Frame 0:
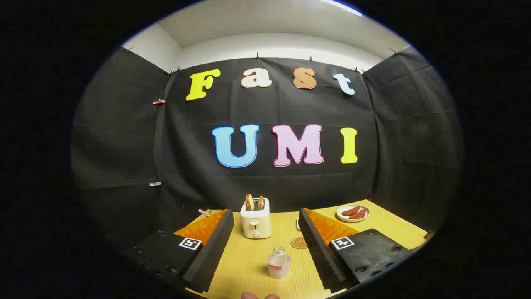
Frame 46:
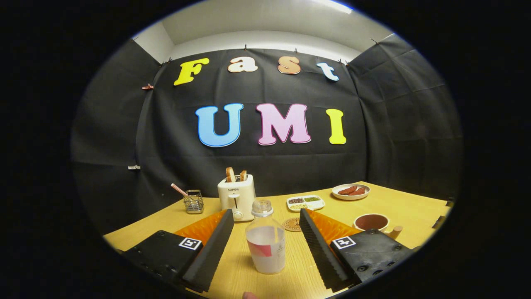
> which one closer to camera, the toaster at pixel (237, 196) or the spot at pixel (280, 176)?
the toaster at pixel (237, 196)
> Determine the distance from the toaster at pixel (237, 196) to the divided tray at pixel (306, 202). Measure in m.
0.296 meters
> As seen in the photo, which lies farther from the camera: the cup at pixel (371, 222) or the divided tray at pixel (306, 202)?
the divided tray
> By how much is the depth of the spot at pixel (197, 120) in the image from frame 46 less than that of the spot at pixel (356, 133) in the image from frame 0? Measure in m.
0.184 meters
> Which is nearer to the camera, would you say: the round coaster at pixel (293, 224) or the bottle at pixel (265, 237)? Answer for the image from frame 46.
the bottle
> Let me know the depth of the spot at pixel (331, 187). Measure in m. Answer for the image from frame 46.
0.856 meters
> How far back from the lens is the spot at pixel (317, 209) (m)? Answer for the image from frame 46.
0.451 meters
